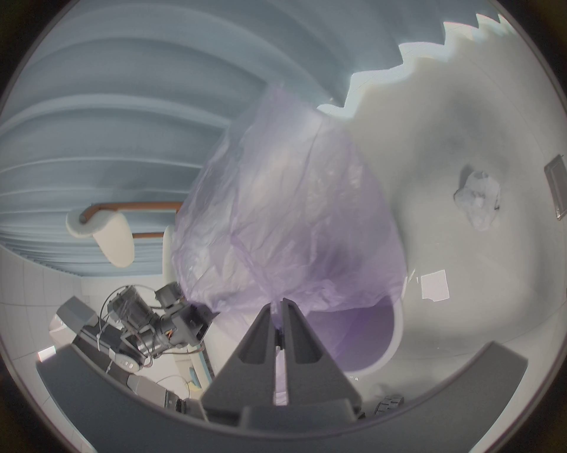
Measure how far the spot at (327, 104) and the spot at (382, 120) are from each other. Give it in inches. Answer: About 7.8 inches.
dist the spot at (380, 118) to the spot at (419, 240)? Give it in inches. Answer: It's about 13.4 inches.
What depth would a depth sensor at the camera report for the spot at (176, 121)? Give it in inches. Answer: About 14.3 inches from the camera.
Please tell me the depth of the spot at (380, 118) as seen from the camera. Give it in inches. Answer: The camera is 12.9 inches from the spot at (380, 118).
The spot at (382, 120) or the spot at (419, 240): which one is nearer the camera? Answer: The spot at (419, 240) is in front.
